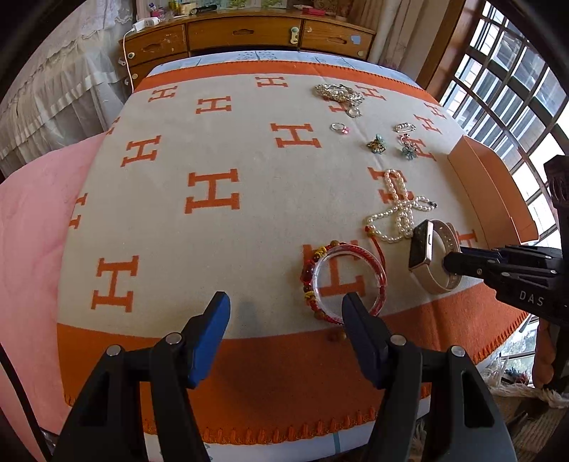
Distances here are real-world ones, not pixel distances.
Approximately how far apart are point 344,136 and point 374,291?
0.172m

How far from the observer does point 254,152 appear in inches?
7.76

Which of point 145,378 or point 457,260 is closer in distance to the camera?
point 145,378

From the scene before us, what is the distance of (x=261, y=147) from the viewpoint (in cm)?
20.1

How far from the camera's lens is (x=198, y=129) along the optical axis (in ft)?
0.684

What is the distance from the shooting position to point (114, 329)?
0.387ft

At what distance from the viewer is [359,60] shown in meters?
0.397

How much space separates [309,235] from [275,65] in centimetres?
35.0

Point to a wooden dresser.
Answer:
(245, 32)

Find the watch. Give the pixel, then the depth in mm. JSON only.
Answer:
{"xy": [421, 245], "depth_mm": 154}

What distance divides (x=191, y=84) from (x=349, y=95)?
248 mm

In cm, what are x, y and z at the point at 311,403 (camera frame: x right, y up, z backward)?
(1.9, -10.6, -11.3)

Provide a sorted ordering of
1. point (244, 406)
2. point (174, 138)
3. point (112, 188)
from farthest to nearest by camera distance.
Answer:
point (174, 138) → point (112, 188) → point (244, 406)

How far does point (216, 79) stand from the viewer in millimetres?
270

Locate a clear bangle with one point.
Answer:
(349,249)

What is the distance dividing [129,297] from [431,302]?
0.790ft

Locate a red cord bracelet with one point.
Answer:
(308, 265)

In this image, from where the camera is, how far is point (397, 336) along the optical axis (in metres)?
0.075

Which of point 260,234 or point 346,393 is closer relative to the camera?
point 346,393

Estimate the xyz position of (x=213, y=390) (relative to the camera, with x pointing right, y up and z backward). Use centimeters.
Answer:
(-4.5, -9.6, -11.2)

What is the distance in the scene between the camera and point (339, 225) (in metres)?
0.171
